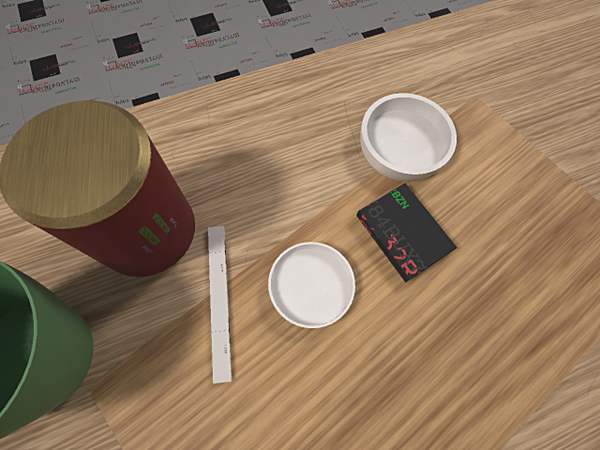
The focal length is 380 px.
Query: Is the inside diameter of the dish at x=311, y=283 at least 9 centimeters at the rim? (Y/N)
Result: N
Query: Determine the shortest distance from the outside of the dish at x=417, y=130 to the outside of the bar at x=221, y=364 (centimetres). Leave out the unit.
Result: 13
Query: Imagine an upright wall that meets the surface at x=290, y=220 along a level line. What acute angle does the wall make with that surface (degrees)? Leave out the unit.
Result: 90
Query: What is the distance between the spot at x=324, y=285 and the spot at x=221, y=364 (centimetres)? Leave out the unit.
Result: 9
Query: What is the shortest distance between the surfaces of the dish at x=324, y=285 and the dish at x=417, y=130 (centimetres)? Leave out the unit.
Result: 8
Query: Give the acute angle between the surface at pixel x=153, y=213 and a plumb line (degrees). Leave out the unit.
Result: 0
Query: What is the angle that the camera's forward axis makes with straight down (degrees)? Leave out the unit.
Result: 21
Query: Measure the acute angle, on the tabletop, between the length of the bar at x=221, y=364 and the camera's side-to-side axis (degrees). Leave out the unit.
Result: 83
